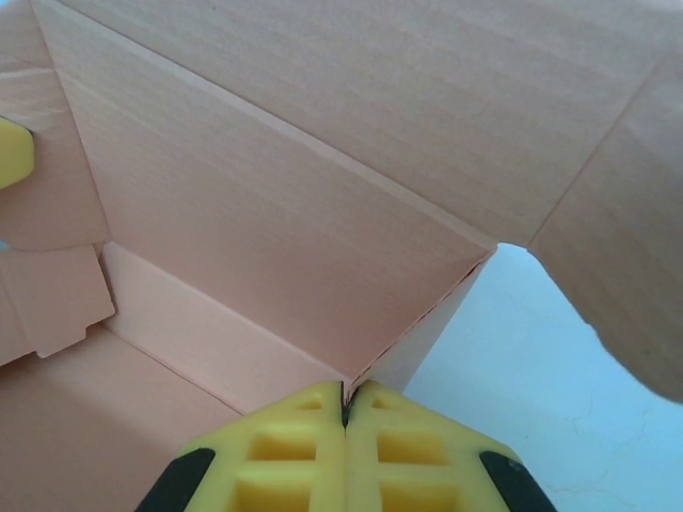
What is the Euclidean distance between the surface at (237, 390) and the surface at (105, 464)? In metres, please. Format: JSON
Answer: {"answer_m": 0.055}
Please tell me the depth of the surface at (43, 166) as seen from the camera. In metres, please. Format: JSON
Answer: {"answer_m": 0.138}
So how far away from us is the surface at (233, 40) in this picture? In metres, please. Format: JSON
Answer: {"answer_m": 0.094}
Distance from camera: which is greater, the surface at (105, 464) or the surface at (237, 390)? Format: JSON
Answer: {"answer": "surface at (237, 390)"}
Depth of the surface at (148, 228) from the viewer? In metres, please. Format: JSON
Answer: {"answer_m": 0.160}
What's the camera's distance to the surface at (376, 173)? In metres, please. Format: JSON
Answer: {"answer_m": 0.097}
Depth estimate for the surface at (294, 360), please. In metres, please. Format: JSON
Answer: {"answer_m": 0.172}
